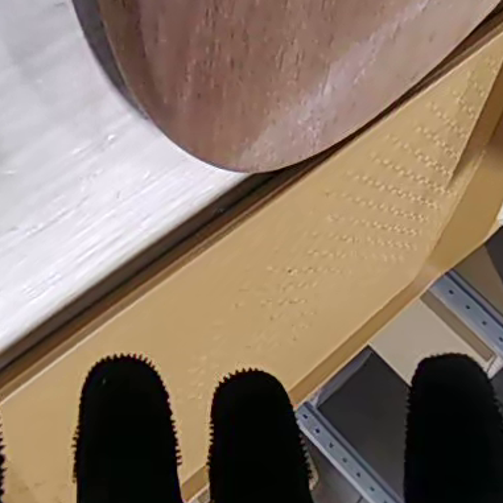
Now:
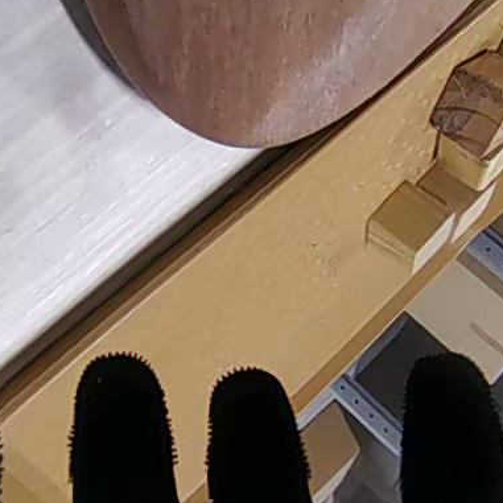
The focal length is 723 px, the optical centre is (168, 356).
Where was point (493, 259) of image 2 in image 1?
[455, 301]
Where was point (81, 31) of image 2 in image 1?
[96, 53]
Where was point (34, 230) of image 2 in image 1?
[36, 231]
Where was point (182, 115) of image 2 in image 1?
[180, 136]
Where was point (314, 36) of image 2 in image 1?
[303, 75]
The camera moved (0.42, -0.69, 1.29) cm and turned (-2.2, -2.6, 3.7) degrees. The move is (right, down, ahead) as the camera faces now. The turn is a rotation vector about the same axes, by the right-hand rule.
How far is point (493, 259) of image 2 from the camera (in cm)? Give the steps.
Match in image 1: (455, 301)
Lens distortion: small
Corrected for the turn = (455, 301) rotated by (2.2, 2.6, -3.7) degrees = (490, 252)
Shift in y = 252 - 259 = -7 px, too small to triangulate
Estimated depth ~ 63.0 cm
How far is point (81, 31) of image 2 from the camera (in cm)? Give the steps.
Match in image 1: (96, 53)
Lens distortion: small
Corrected for the turn = (96, 53) rotated by (2.2, 2.6, -3.7) degrees = (108, 25)
Shift in x = 108 - 81 = 27 px
Pixels from centre = 108 - 168 = -60 px
Depth = (focal length * move right - pixels from centre * move ahead) / shift = (723 * 0.42 - (-60) * 1.29) / 27 = (303.66 - (-77.4)) / 27 = 381.06 / 27 = 14.1 cm
